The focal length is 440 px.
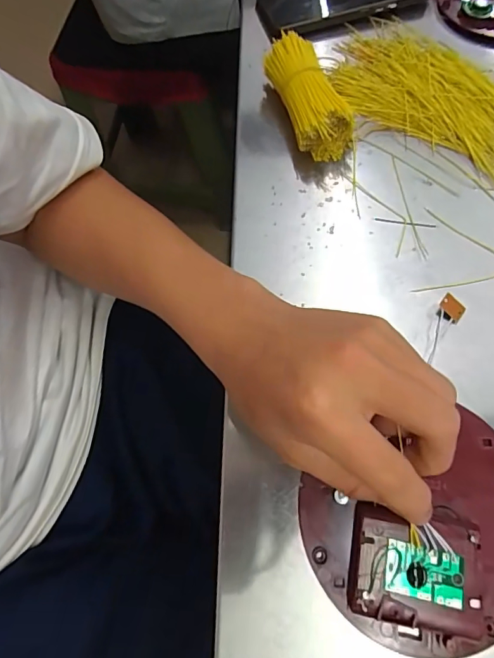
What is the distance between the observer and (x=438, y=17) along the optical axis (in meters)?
0.38

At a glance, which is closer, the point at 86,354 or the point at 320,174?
the point at 320,174

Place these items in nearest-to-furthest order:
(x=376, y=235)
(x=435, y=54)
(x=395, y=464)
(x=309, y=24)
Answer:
(x=395, y=464) → (x=376, y=235) → (x=435, y=54) → (x=309, y=24)

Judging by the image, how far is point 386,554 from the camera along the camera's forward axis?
22.5cm

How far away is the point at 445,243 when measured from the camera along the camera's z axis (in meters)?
0.30

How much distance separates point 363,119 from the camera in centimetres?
35.1

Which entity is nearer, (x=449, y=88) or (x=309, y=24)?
(x=449, y=88)

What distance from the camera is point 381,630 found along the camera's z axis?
0.23 m

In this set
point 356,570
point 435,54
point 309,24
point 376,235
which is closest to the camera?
point 356,570

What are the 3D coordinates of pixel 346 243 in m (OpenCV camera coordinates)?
(0.074, -0.063, 0.310)

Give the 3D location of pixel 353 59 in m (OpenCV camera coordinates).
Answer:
(0.100, -0.250, 0.370)

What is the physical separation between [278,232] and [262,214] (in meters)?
0.02

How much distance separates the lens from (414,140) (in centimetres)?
33.7

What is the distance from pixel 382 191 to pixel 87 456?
1.038ft

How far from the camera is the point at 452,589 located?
0.21 m

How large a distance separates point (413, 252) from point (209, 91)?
667 millimetres

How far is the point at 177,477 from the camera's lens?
1.336 ft

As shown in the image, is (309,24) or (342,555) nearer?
(342,555)

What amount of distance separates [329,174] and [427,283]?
11.8cm

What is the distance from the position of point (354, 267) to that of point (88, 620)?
318 millimetres

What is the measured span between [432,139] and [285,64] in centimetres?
13.6

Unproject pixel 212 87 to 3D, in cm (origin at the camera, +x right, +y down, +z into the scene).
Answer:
(-6.2, -46.1, 78.9)

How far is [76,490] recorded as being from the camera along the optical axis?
0.38 meters
